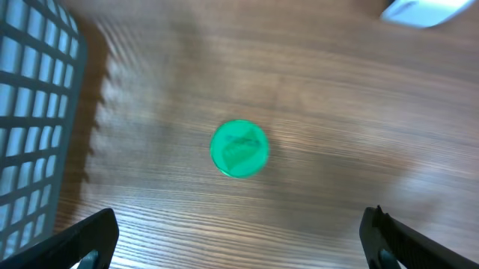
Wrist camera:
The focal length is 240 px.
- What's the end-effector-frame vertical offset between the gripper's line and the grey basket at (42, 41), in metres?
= up by 0.052
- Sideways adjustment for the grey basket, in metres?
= left by 0.186
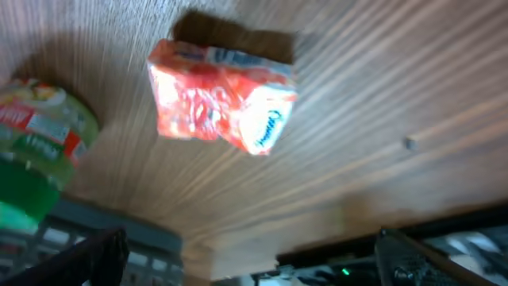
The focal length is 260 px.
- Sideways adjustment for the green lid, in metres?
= left by 0.130
